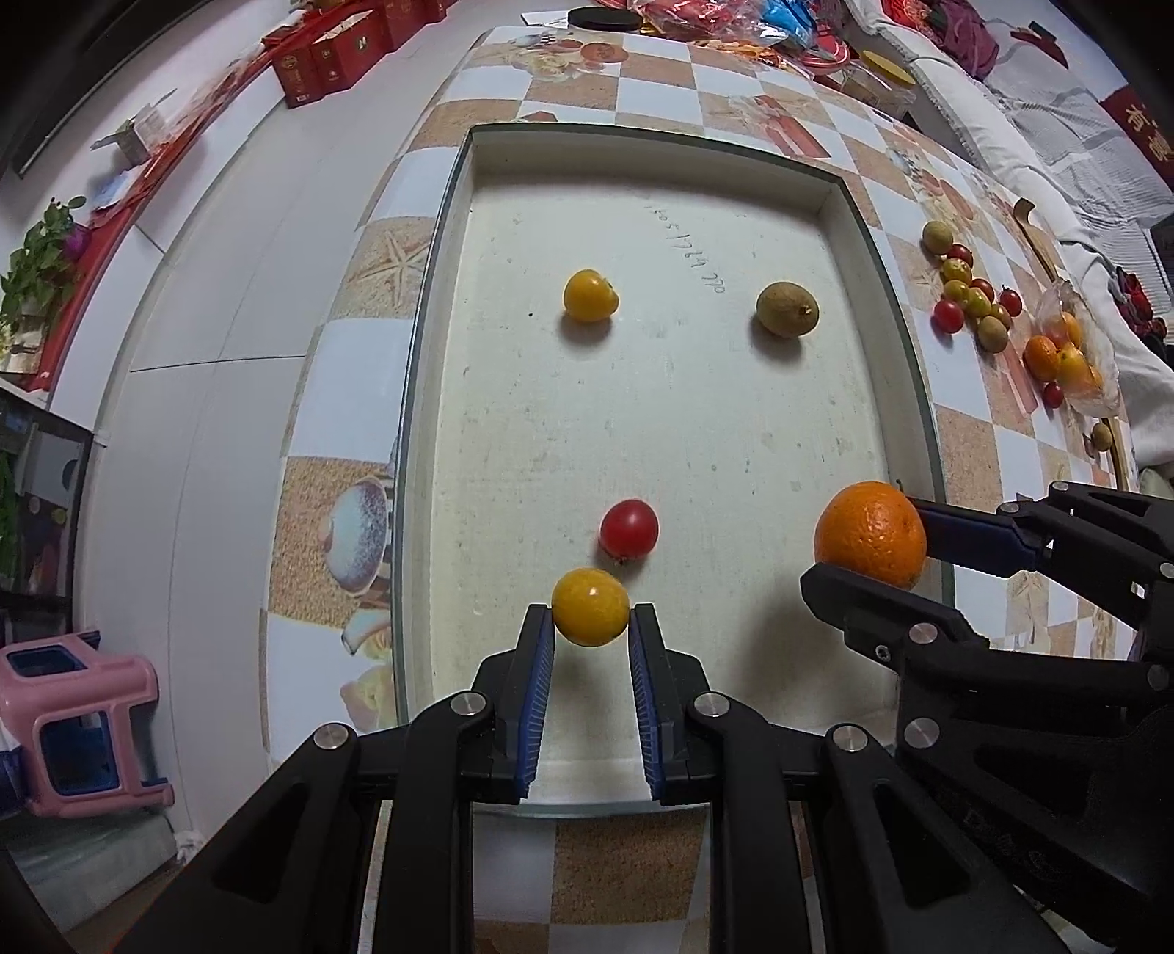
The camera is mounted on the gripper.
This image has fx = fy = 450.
Prompt: What's the red tomato near column 629, row 528's width? Tell me briefly.
Response: About 2.0 cm.

Prompt: With the gripper opened to 0.93 cm, will the yellow fruit near column 588, row 601 fit between the fingers? (yes/no)
Response: no

Prompt: What's the range from the camera to the yellow fruit near column 588, row 601? Answer in a sentence.
Response: The camera is 11.6 cm from the yellow fruit near column 588, row 601.

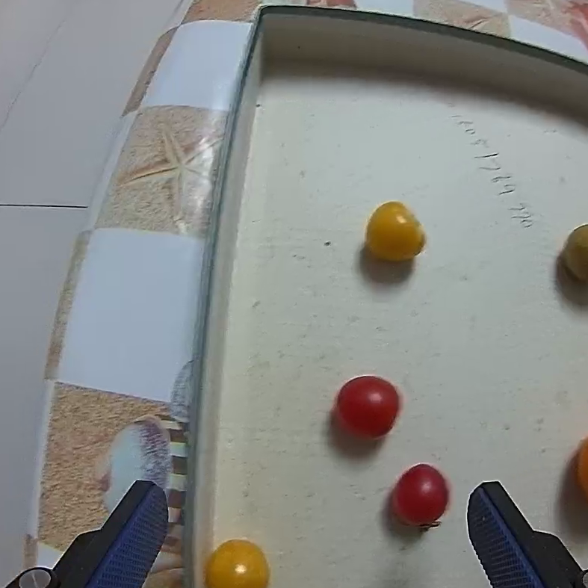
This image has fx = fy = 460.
Prompt: What's the range from the camera to the red tomato near column 368, row 400? Answer in a sentence.
Response: The camera is 15.2 cm from the red tomato near column 368, row 400.

